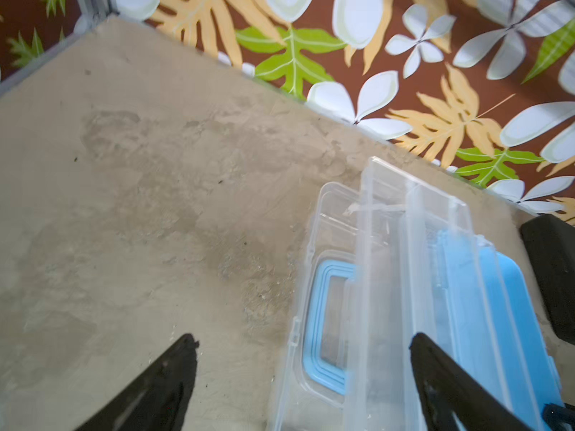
Point 142,216 is at a depth of 0.269 meters.
The offset in depth of point 243,66 relative to point 237,334 is 0.217 meters.
Measured point to point, point 237,334 and point 87,275 are 0.143 meters apart.
The distance between the lens and point 87,275 is 0.232 meters.
The distance from the camera to point 382,20 exceeds that to point 186,341 by 0.269 meters.
From the viewpoint of this photo, point 297,380 is 0.244 meters away.
